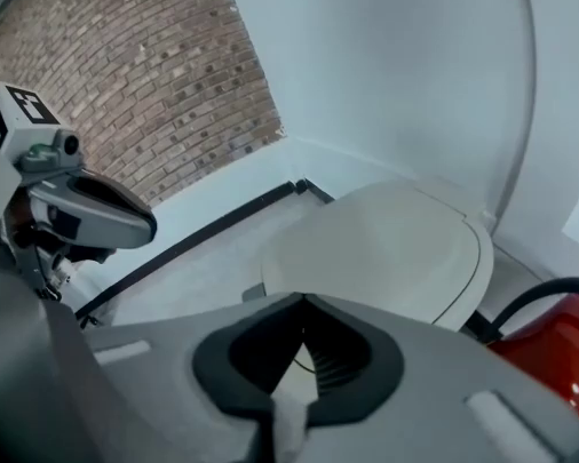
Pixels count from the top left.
The estimated depth of the spot at <191, 121> from the camera is 0.739 meters.
A straight line from the spot at <191, 121> to the spot at <418, 103> would be 0.985 meters long.
Seen from the camera, the spot at <326, 122> lies at a depth of 0.491 meters.
Of the spot at <340, 105> and the spot at <234, 134>, the camera is closer to the spot at <340, 105>.
